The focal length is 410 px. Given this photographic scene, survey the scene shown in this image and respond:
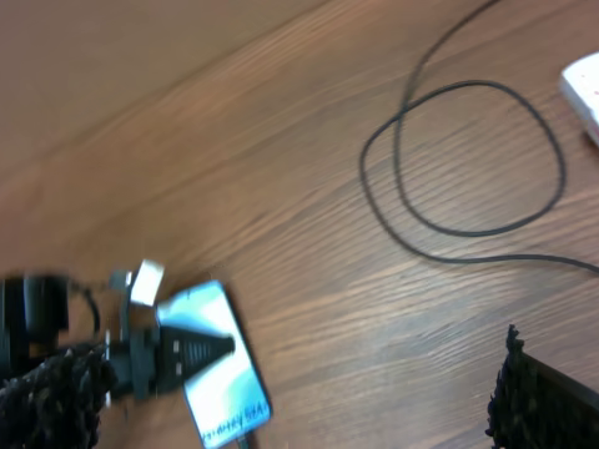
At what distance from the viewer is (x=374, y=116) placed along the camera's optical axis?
0.49 meters

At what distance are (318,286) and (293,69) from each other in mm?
294

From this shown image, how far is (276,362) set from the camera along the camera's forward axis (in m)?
0.45

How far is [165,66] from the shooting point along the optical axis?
0.58m

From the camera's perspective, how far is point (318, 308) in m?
0.45

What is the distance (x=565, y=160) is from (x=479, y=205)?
9.5 centimetres

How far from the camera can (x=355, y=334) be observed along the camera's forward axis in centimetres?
42.6

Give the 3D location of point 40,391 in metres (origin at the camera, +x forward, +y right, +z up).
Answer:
(0.073, -0.047, -0.030)

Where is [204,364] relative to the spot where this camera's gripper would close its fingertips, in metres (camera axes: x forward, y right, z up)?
(0.314, -0.097, -0.107)

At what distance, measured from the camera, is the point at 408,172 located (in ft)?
1.49

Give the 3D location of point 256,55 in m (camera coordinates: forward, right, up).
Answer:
(0.572, -0.061, 0.239)

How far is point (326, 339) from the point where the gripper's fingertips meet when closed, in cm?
35.2

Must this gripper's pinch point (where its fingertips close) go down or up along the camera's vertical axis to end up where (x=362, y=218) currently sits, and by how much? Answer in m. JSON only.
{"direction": "up", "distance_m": 0.041}

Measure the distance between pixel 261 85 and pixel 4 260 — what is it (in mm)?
478

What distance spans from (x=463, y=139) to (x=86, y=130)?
55.1 centimetres

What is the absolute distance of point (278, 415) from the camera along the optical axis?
1.408 feet

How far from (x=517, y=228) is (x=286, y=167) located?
0.27m

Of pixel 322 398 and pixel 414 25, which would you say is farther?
pixel 414 25

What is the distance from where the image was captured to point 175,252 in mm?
527

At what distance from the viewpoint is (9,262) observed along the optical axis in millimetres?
621

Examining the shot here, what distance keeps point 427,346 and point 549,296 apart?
12.4 centimetres

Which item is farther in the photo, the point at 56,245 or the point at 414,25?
the point at 56,245

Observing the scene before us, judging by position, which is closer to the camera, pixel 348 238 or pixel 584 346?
pixel 584 346

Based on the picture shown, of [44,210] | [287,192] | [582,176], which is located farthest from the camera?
[44,210]

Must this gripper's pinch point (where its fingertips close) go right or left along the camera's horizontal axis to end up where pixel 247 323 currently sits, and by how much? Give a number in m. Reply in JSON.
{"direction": "left", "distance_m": 0.061}

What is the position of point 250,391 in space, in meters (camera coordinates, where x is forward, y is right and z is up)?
(0.431, -0.052, -0.177)

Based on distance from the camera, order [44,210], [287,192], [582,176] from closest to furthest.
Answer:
1. [582,176]
2. [287,192]
3. [44,210]
